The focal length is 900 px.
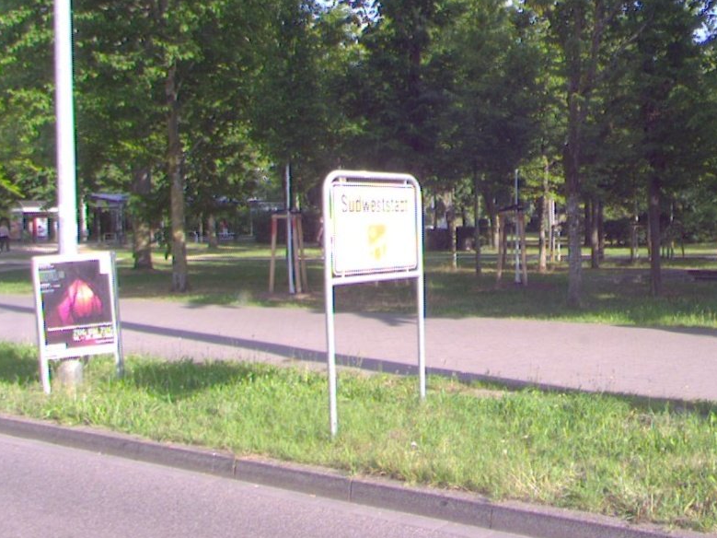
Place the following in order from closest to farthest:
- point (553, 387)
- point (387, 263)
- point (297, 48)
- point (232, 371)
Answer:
point (387, 263), point (553, 387), point (232, 371), point (297, 48)

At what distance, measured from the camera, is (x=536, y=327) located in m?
10.8

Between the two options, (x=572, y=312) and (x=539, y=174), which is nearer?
(x=572, y=312)

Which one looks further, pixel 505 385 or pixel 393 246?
pixel 505 385

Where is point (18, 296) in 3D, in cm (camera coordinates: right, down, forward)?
(-622, 48, 1839)

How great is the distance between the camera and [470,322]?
11595 mm

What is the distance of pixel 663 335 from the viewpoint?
31.6 ft

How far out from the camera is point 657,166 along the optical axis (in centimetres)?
1547

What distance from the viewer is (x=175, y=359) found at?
9.85 metres

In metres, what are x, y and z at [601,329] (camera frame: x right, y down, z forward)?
(2.82, 0.68, 10.25)

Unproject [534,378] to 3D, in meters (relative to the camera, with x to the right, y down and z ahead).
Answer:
(1.52, 0.91, 7.68)

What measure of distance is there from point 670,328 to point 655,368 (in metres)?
2.48

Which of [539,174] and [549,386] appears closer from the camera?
[549,386]

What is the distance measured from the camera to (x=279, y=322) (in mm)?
12559

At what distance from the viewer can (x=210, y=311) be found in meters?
14.1

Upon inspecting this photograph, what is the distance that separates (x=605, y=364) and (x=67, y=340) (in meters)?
4.90

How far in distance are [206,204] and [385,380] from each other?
15654mm

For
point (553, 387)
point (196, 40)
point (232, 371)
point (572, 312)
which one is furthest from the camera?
point (196, 40)

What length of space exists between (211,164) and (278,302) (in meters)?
6.37

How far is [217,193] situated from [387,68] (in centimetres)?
599

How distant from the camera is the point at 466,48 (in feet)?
40.0

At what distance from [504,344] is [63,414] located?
14.1 feet

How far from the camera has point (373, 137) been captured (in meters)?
13.5
